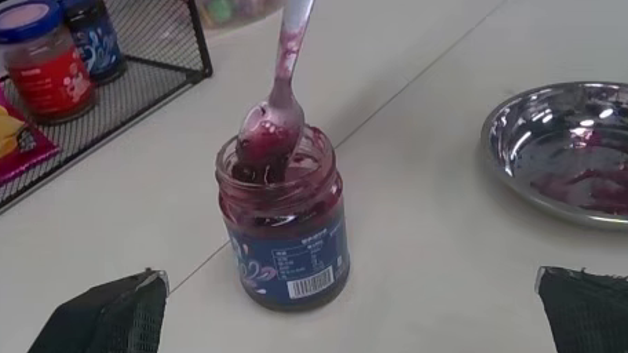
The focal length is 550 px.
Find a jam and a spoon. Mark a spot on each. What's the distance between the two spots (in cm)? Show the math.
Jam: pixel (287, 229), depth ~ 23.2 cm
Spoon: pixel (271, 130), depth ~ 23.1 cm
Offset in the image plane ~ 4.3 cm
Depth offset = 23.2 - 23.1 = 0.1 cm
Distance = sqrt(offset in the image plane**2 + depth offset**2) = sqrt(4.3**2 + 0.1**2) = 4.3 cm
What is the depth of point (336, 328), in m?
0.262
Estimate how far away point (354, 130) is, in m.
0.387
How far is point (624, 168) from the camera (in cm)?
32.0
